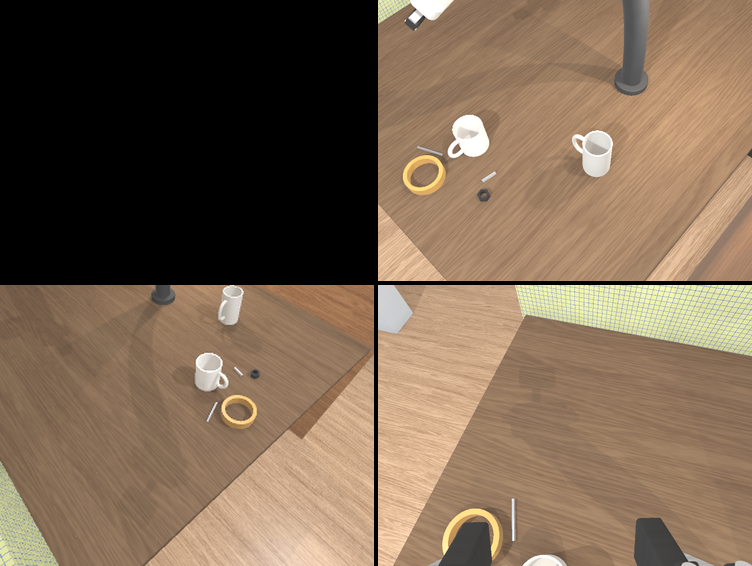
Do you think the spot at [386, 479] or the spot at [578, 401] is closer to the camera? -> spot at [578, 401]
Which of these two is further from the camera: the spot at [566, 548], the spot at [472, 344]? -> spot at [472, 344]
Depth ordering question: the spot at [750, 561] in front of the spot at [467, 446] relative to the camera? -> yep
How far are the spot at [467, 446] and the spot at [472, 344] from each other (cm)? Digits only. -> 133.7
In the actual world, the spot at [566, 548] is how far from the spot at [750, 561] (cm)? Digits only. -> 29.5
The spot at [447, 447] and the spot at [578, 401]: distance (cm)? Digits only. -> 103.8
Taking 60 cm as the threshold, is the spot at [447, 447] beyond it from the camera? -> yep
